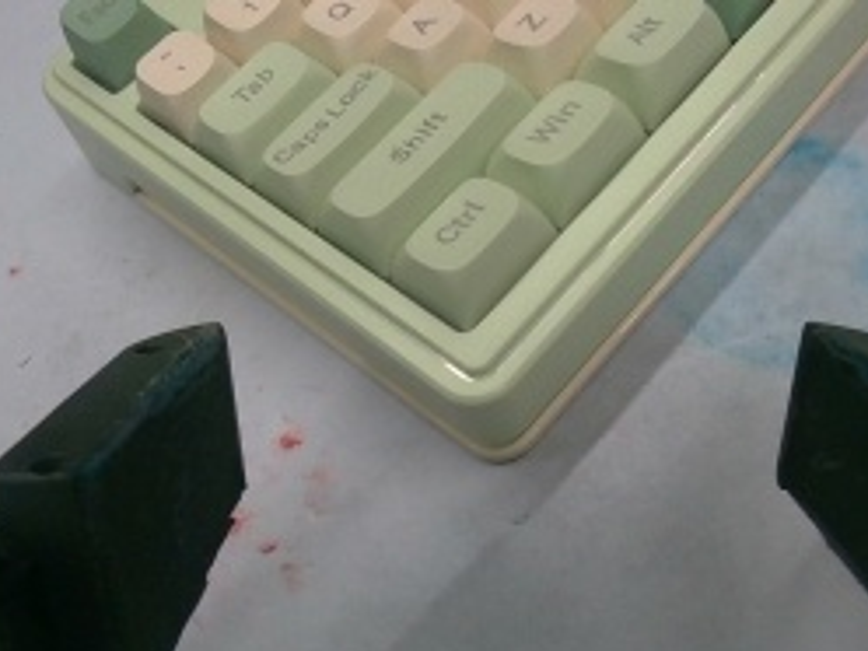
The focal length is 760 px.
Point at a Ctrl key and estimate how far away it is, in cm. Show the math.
Position in the image: (484, 236)
Edge pixels: (422, 304), (519, 198)
Apparent size = sqrt((519 - 422)^2 + (304 - 198)^2) = 144 px
True size ≈ 2.2 cm
Depth = focal length * true size / apparent size = 760 * 2.2 / 144 = 11.6 cm
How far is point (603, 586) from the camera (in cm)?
11.8
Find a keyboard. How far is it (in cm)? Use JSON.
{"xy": [460, 166], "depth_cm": 12.7}
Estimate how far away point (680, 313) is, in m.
0.134
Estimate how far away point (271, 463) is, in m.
0.144
